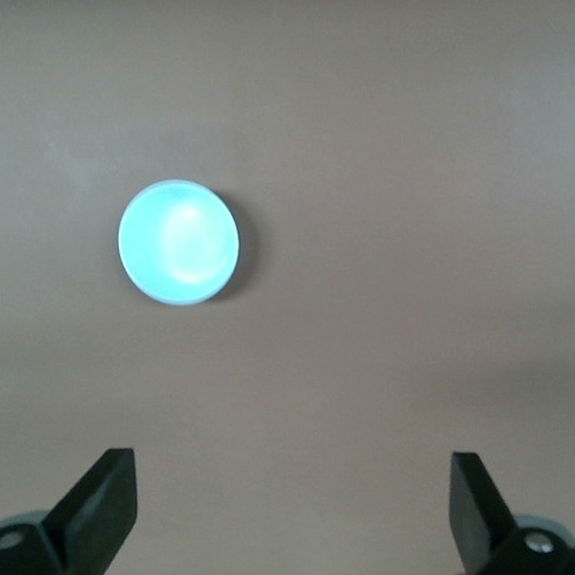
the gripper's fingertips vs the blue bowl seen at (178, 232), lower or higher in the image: lower
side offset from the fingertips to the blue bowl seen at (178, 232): 148 millimeters left
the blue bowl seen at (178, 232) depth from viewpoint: 563 millimeters
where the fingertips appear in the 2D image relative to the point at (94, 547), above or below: above
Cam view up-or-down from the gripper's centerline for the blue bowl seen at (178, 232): up
